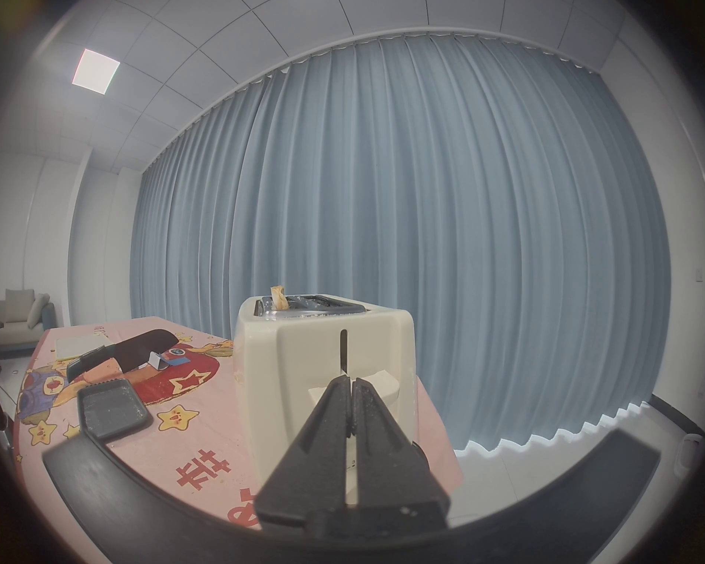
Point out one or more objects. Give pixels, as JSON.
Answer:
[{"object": "bread", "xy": [279, 296]}, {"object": "toaster", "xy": [293, 369]}]

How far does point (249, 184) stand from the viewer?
3.373 ft

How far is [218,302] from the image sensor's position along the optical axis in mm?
1145

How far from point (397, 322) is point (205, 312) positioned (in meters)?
1.574

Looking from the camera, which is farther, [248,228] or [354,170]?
[248,228]

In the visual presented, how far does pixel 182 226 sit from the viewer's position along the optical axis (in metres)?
1.339

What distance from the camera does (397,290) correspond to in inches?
31.03

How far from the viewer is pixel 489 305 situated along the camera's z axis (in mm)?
672

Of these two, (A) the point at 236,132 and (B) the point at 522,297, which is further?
(A) the point at 236,132

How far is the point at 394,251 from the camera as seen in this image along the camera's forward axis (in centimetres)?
79.1

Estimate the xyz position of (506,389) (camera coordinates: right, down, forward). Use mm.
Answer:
(736, 514, 690)

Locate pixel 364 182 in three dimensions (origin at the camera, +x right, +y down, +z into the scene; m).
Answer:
(0.055, -0.461, 0.827)

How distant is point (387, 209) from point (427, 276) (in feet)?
1.098

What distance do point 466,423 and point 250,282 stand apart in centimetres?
142.1

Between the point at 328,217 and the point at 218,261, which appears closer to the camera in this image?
the point at 328,217

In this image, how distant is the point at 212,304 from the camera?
1.169 meters

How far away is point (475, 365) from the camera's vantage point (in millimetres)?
735

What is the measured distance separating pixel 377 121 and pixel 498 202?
68.7 centimetres
